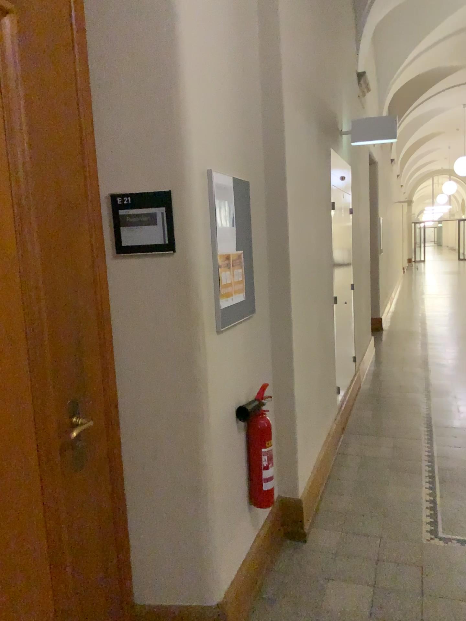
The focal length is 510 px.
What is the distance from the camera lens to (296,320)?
285 cm

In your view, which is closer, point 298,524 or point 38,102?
point 38,102

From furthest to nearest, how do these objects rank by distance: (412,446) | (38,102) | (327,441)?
(412,446) > (327,441) > (38,102)

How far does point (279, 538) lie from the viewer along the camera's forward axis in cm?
263

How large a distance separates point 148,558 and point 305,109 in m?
2.56

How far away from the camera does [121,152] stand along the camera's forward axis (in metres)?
1.75

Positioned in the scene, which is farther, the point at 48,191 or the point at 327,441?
the point at 327,441

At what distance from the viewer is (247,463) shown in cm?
221

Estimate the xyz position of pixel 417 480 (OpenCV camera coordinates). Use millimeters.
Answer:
(1153, 1099, 3199)

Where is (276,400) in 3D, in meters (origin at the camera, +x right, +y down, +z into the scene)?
(0.23, 0.49, 2.60)

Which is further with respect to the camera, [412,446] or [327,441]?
[412,446]

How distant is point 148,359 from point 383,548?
1.62m

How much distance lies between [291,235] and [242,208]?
55 cm

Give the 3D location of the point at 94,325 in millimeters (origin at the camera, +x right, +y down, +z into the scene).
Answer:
(-474, 74, 1776)

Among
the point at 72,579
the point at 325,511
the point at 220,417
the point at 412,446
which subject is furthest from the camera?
the point at 412,446

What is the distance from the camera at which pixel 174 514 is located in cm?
190

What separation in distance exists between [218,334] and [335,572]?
1.29 m

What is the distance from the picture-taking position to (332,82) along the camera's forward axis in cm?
386

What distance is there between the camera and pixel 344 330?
462cm

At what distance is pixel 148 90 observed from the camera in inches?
67.2

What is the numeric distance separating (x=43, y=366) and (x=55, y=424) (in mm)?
187

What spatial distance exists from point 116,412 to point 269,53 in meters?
1.79

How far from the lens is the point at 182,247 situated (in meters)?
1.79
